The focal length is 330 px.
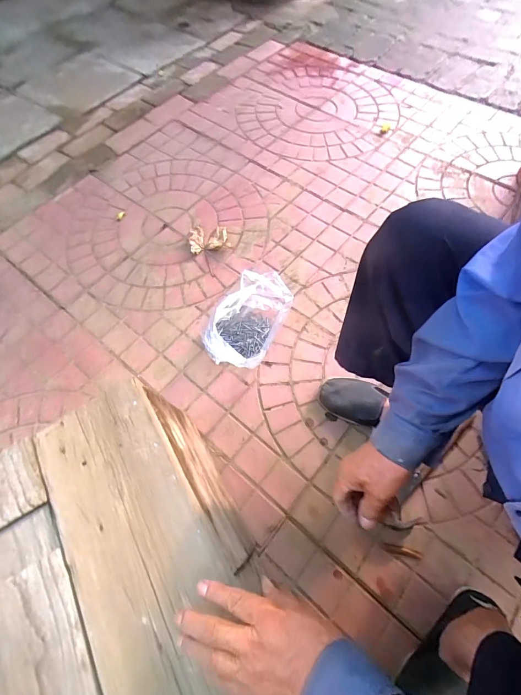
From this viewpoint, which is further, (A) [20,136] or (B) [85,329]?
(A) [20,136]

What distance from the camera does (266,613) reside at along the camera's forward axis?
309mm

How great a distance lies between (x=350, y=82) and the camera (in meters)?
1.373

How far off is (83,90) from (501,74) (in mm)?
1742

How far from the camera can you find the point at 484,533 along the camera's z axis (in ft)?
2.117

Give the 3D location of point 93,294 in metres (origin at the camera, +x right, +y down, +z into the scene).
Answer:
(-0.475, -0.150, 0.937)

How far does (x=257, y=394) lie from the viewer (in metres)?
0.788

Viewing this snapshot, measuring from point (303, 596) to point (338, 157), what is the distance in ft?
4.272

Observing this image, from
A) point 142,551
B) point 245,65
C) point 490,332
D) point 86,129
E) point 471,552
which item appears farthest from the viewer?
point 245,65

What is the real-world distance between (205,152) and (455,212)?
3.351 feet

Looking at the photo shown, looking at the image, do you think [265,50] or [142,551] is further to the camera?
[265,50]

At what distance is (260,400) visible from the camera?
2.569 feet

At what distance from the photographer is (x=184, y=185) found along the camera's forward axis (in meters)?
1.111

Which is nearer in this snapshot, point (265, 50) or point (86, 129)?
point (86, 129)

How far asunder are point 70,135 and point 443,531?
1665mm

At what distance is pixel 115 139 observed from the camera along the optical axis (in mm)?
1187

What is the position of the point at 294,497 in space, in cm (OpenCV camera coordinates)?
(7.1, 31.1, 68.1)

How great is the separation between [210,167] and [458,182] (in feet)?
2.771

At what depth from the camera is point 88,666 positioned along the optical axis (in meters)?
0.355

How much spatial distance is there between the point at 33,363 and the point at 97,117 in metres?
0.986

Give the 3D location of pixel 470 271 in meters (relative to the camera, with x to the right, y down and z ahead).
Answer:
(0.221, -0.080, 0.345)

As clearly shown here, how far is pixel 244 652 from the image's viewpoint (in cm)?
29.5

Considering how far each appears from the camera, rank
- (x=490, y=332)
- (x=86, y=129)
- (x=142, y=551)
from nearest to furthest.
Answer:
(x=490, y=332) → (x=142, y=551) → (x=86, y=129)
